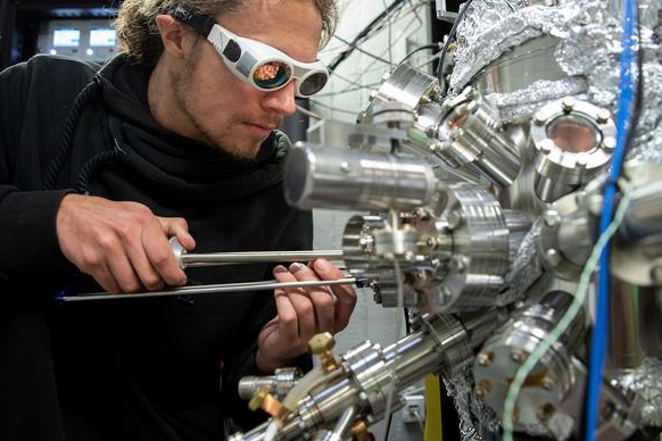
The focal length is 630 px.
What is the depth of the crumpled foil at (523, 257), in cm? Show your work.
Edge pixels: (538, 218), (504, 306)
Physical size ~ 9.2 cm
Apparent size = sqrt((538 - 504)**2 + (306 - 218)**2) = 94 px
Distance = focal length * physical size / apparent size = 630 * 9.2 / 94 = 61.7 cm
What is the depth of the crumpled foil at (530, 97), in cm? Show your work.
Edge pixels: (496, 109), (588, 85)
Physical size ~ 10.4 cm
Apparent size = sqrt((588 - 496)**2 + (109 - 85)**2) = 95 px
Distance = focal length * physical size / apparent size = 630 * 10.4 / 95 = 69.0 cm
